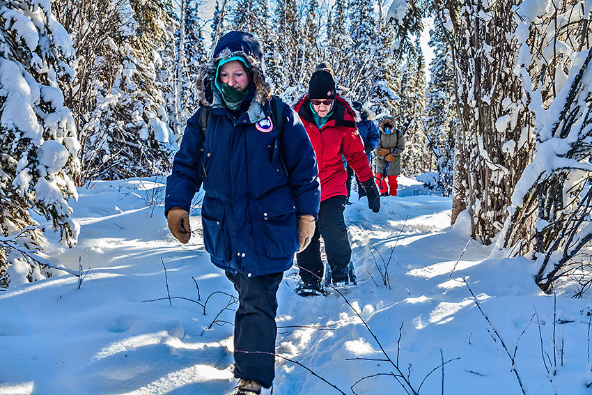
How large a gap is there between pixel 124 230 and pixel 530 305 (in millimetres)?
4204

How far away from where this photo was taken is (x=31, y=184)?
9.75 feet

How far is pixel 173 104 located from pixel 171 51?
74.9 inches

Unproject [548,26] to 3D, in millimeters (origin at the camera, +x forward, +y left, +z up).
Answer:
(2975, -2096, 1422)

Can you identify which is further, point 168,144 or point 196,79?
point 168,144

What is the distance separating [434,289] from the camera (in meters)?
2.89

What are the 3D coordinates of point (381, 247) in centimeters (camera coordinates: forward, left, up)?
(440, -105, -62)

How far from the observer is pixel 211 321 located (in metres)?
2.64

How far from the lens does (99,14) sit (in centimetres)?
593

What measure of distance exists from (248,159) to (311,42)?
13.7 m

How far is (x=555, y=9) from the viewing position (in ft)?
8.82

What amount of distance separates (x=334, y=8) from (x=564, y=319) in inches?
541

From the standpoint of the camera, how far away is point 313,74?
3436 millimetres

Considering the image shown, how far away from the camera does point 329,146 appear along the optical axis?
339 cm

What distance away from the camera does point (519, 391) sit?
5.10 feet

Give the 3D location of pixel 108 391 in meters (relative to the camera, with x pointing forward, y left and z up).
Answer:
(1.65, 0.86, -0.89)

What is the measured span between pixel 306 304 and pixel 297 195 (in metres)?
1.48

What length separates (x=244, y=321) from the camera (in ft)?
6.34

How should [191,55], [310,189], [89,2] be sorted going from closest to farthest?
[310,189] → [89,2] → [191,55]

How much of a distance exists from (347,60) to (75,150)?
1339 cm

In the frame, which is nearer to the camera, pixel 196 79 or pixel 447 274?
pixel 196 79

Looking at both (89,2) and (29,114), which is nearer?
(29,114)

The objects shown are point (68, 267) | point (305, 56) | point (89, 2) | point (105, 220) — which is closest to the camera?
point (68, 267)
